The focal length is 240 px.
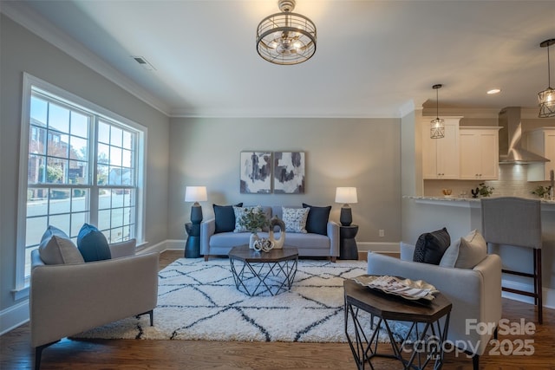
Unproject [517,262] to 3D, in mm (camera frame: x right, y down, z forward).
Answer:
(2611, 840, 2664)

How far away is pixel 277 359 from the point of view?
1.70m

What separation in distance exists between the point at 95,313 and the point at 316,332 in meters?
1.66

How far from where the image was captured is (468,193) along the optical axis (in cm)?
468

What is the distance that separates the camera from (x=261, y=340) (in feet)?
6.20

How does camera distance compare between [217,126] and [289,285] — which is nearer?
[289,285]

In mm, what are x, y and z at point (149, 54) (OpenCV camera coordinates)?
(-1466, -1501, 2805)

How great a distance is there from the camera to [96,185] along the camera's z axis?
3084 mm

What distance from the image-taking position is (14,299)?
81.5 inches

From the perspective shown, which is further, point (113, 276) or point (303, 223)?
point (303, 223)

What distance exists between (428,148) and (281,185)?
2721mm

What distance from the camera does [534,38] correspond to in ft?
8.00

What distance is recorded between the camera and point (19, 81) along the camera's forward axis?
6.85 ft

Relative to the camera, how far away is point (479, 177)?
4.39 metres

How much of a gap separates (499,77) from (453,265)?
3112 millimetres

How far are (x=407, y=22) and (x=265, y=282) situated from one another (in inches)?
121

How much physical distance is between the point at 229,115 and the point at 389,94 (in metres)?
2.87

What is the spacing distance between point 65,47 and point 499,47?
177 inches

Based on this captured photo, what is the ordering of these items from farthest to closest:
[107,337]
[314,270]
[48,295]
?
[314,270], [107,337], [48,295]

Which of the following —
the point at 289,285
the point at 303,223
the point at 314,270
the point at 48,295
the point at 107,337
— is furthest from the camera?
the point at 303,223

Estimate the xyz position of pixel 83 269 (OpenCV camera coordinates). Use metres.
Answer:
(-1.34, 0.59, 1.70)

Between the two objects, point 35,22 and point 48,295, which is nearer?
point 48,295

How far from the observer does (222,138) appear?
189 inches
